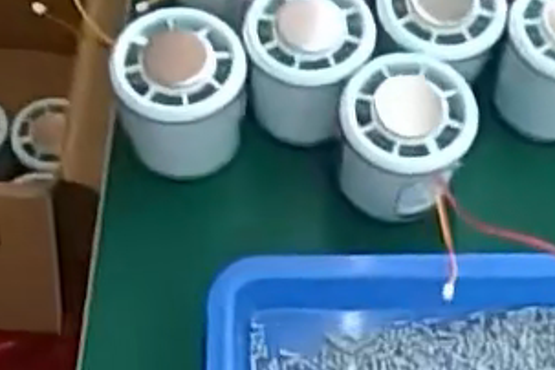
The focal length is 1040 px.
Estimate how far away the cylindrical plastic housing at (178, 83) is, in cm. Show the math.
Edge pixels: (178, 6), (178, 181)
Actual span ≈ 8.0 cm
Span in pixels = 181 - 6 = 175 px
Distance from the camera = focal length · actual span / span in pixels = 1040 · 8.0 / 175 = 47.5 cm
